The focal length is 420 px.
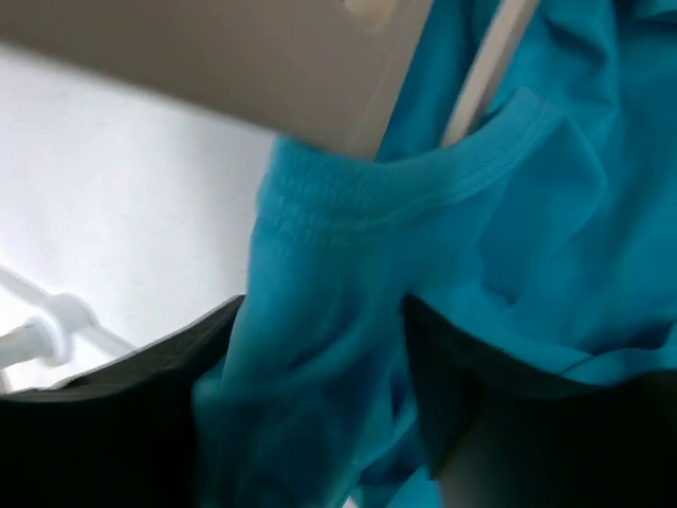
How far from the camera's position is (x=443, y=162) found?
119mm

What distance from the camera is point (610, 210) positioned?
18.8 centimetres

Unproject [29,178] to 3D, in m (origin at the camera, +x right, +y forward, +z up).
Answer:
(-0.255, 0.334, 0.067)

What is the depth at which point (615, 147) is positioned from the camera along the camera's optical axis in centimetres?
18.1

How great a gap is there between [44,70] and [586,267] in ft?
1.225

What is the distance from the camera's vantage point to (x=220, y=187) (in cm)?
27.1

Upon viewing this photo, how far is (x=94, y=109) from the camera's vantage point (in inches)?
11.41

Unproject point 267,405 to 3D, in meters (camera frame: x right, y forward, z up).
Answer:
(-0.019, 0.108, -0.038)

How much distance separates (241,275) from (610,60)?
0.233 metres

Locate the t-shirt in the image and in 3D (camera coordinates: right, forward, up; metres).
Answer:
[317,349], at (-0.007, 0.115, -0.025)

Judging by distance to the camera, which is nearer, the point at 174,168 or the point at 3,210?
the point at 174,168

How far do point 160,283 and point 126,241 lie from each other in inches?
1.62

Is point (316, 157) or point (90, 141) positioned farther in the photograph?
point (90, 141)

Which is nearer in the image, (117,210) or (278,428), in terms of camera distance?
(278,428)

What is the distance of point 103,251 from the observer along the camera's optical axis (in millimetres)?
326

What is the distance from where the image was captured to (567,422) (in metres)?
0.045

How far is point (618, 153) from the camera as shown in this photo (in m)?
0.181

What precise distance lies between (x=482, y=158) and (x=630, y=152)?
0.099m
